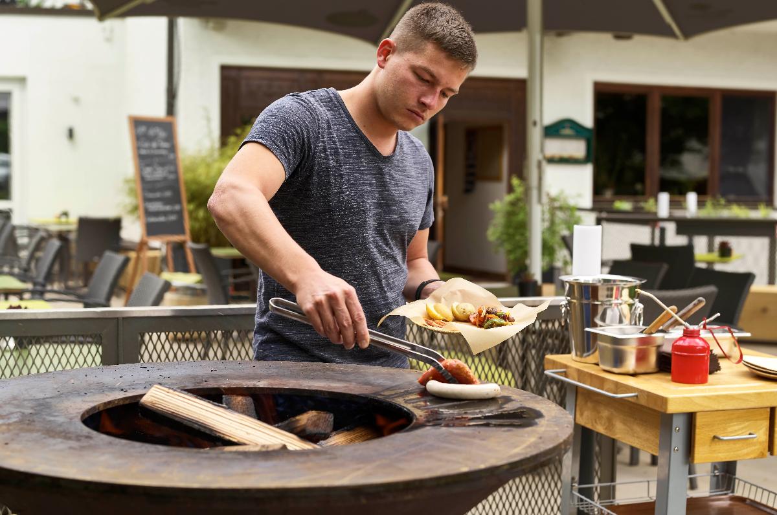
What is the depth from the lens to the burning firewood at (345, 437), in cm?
190.9
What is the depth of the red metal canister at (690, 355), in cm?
245.3
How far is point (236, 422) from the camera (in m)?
1.722
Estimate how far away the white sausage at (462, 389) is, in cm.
182.2
